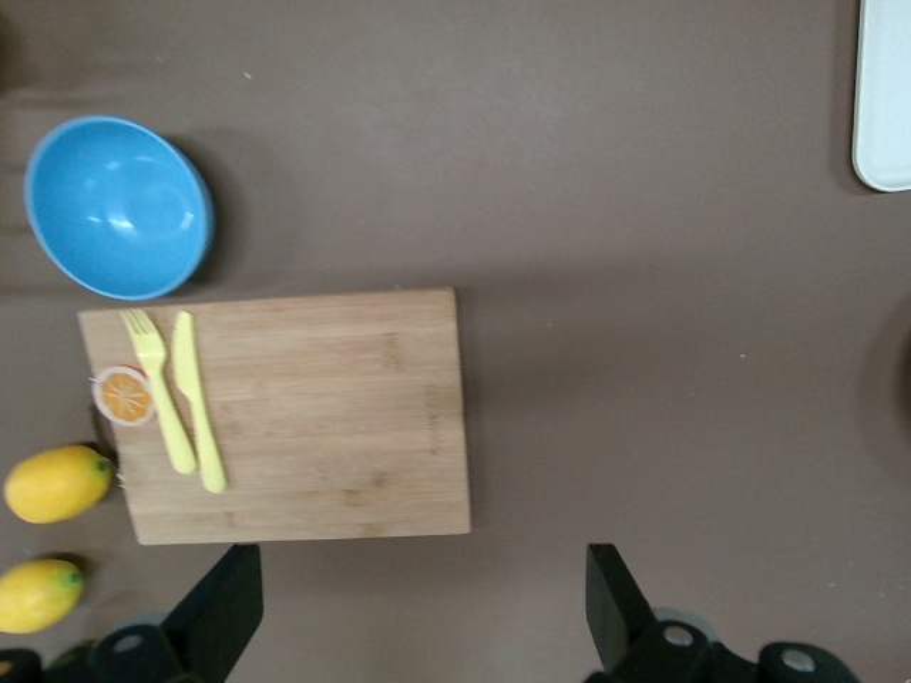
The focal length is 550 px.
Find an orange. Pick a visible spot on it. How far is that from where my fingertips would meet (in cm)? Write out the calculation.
Where the fingertips would meet: at (425, 556), depth ≈ 16.4 cm
Orange: at (121, 392), depth ≈ 49.2 cm
Ahead = object depth - fingertip depth = 49.2 - 16.4 = 32.8 cm
Right of the fingertips ≈ -29.3 cm
Down from the fingertips ≈ -2.3 cm
Straight-line distance = √(ahead² + right² + down²) = √(32.8² + (-29.3)² + (-2.3)²) = 44.0 cm
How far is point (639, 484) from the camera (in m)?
0.52
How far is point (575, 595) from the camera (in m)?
0.56
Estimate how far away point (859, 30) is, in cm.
41.6
